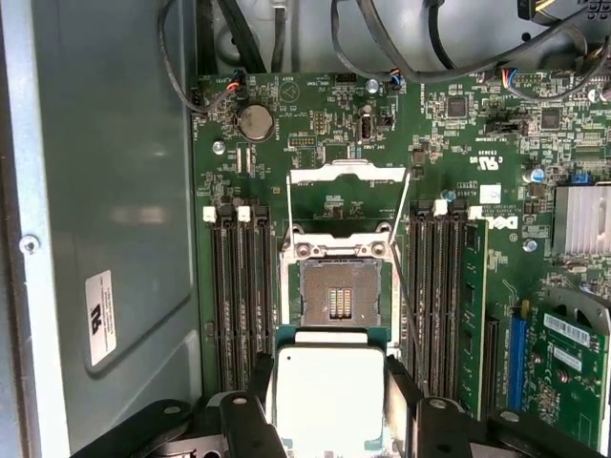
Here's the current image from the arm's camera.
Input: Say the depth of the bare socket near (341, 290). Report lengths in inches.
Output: 9.5 in.
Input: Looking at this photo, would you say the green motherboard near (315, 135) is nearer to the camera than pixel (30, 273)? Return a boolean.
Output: False
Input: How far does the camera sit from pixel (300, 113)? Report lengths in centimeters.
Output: 23.1 cm.
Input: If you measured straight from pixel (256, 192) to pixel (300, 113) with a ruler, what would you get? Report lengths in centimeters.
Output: 5.6 cm.
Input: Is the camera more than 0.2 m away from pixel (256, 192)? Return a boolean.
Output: True
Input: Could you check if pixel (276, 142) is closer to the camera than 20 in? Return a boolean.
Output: True
